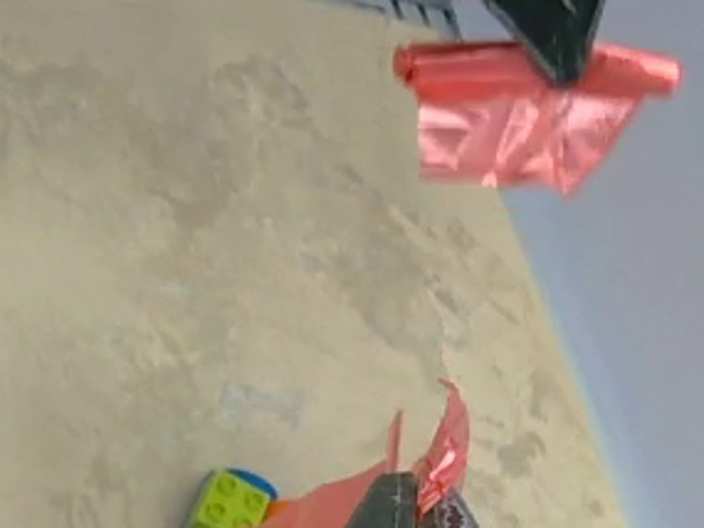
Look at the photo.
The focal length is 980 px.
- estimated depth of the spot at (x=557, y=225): 80 cm
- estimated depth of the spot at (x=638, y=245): 73 cm
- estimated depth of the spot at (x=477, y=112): 43 cm
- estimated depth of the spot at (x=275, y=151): 70 cm
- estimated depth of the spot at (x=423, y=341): 67 cm
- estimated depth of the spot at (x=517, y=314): 74 cm
